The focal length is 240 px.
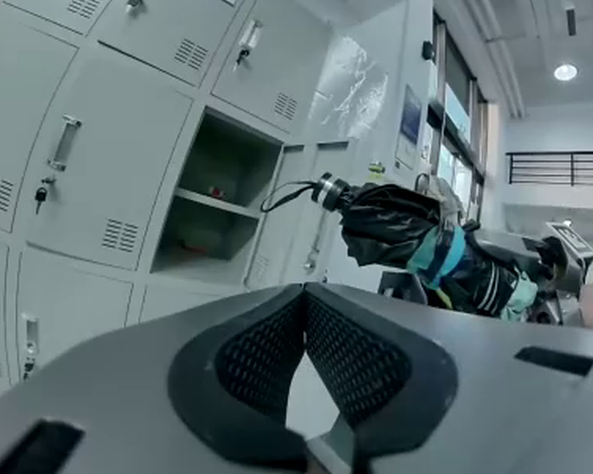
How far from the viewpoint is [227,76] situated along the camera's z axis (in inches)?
19.48

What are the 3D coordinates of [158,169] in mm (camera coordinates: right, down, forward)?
(-313, -139, 472)

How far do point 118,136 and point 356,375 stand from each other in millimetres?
570

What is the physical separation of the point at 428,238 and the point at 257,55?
2.049 feet

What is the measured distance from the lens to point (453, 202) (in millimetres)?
2071

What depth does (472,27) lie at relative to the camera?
2.62m

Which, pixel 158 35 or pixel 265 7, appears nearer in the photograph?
pixel 158 35

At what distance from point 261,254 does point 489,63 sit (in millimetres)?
6028

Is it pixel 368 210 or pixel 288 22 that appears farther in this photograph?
pixel 288 22

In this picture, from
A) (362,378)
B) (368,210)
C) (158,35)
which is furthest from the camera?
(158,35)

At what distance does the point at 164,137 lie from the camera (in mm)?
460

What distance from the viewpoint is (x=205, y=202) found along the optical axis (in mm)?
604

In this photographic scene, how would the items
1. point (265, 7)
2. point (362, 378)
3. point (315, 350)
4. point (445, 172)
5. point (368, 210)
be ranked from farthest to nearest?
1. point (445, 172)
2. point (265, 7)
3. point (368, 210)
4. point (315, 350)
5. point (362, 378)

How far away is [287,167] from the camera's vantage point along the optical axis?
0.63 m

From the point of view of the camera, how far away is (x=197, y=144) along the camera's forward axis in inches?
33.97

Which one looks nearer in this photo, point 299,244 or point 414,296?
point 299,244

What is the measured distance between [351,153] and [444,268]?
12.32 inches

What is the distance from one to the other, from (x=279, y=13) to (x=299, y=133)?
1.282 feet

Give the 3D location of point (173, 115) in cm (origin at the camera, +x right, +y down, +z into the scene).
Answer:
(-28.7, -26.5, 45.7)

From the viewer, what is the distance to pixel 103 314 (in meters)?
0.47

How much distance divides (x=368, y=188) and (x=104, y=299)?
23.45 inches

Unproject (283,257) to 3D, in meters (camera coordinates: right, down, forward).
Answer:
(-0.030, 0.049, 0.572)

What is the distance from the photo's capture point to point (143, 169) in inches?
17.89
